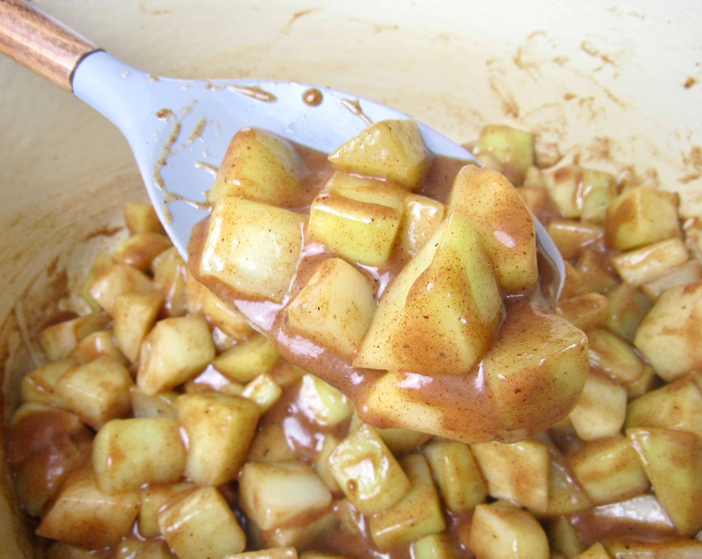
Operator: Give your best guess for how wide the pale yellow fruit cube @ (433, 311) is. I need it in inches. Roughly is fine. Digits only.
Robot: 1
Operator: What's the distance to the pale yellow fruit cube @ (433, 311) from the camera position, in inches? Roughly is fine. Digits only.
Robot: 4
